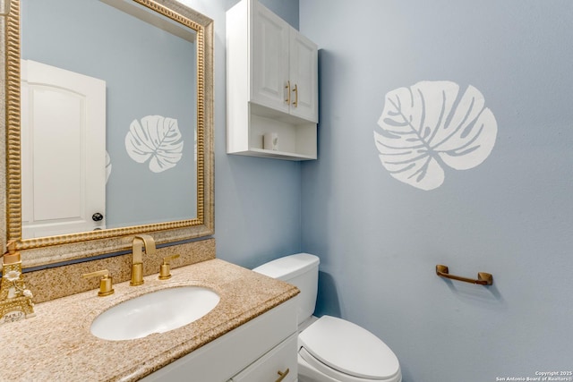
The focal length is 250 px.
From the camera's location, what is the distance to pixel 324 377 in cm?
104

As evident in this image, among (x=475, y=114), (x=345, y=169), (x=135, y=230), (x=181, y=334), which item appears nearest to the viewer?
(x=181, y=334)

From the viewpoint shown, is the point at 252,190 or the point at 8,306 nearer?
the point at 8,306

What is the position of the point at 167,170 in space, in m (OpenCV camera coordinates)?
(-0.53, -0.09, 1.09)

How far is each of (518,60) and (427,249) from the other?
3.07 feet

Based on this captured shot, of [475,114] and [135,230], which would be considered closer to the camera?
[135,230]

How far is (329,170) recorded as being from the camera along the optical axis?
5.34 feet

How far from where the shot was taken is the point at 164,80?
1.07 metres

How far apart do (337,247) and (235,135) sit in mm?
947

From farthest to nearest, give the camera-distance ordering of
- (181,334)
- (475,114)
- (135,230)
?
(475,114)
(135,230)
(181,334)

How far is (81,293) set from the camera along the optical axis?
85 centimetres

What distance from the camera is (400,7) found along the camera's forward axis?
1.35m

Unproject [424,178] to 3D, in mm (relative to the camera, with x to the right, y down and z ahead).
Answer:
(725, -66, 1287)

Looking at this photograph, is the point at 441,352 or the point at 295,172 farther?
the point at 295,172

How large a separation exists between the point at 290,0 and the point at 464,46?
1154mm

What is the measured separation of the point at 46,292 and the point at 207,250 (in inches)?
22.5

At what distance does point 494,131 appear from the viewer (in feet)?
3.65

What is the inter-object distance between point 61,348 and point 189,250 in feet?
1.94

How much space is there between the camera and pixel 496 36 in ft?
3.62

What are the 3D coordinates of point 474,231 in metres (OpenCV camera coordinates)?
(0.89, 0.19, 1.17)

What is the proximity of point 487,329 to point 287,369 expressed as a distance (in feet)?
3.20

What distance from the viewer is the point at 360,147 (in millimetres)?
1494

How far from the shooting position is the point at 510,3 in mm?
1074
